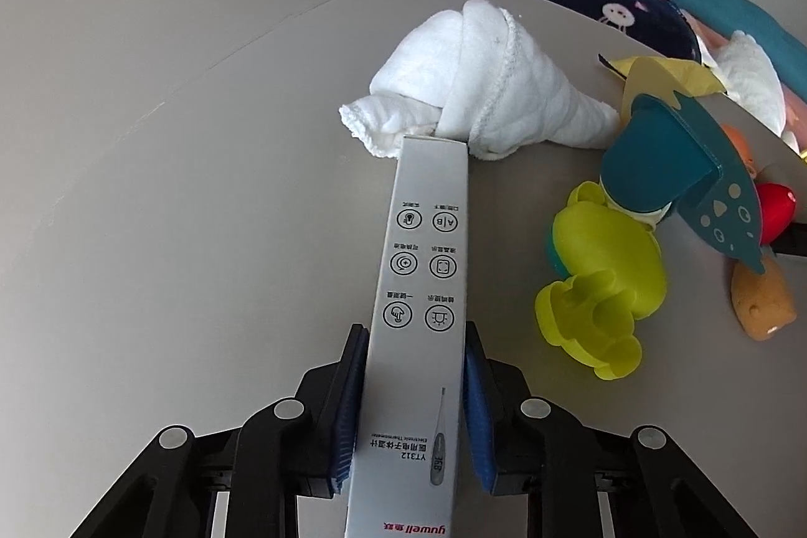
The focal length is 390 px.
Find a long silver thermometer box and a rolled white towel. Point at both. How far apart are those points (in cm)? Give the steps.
Long silver thermometer box: pixel (417, 254), depth ≈ 11.7 cm
Rolled white towel: pixel (476, 86), depth ≈ 13.1 cm
Difference across the image ≈ 6.5 cm
Depth difference = 13.1 - 11.7 = 1.4 cm
Straight-line distance = sqrt(difference across the image^2 + depth difference^2) = sqrt(6.5^2 + 1.4^2) = 6.6 cm
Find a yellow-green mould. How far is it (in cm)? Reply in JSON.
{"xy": [601, 279], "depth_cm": 11.8}
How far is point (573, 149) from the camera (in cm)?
18.4
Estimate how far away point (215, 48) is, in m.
0.207
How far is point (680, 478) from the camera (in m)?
0.051
